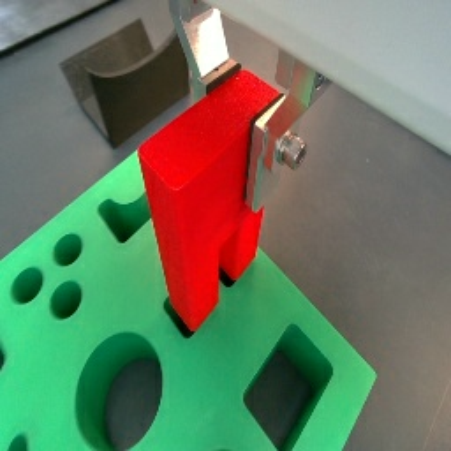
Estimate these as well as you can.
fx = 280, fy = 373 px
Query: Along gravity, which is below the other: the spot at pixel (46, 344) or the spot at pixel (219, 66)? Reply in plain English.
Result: It's the spot at pixel (46, 344).
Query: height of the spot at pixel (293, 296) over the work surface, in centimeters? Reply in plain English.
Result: It's 4.9 cm up.
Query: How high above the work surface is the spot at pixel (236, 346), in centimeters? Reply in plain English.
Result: It's 5.0 cm up.
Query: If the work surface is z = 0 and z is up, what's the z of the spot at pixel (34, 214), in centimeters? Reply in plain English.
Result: Its height is 0.0 cm.
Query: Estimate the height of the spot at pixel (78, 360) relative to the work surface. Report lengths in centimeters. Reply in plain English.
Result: Its height is 5.0 cm.
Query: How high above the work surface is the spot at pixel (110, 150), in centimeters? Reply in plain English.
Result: Its height is 0.0 cm.
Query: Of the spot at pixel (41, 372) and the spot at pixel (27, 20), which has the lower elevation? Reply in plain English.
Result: The spot at pixel (27, 20) is lower.
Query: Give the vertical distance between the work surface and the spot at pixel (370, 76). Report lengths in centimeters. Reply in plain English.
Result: Its height is 19.1 cm.
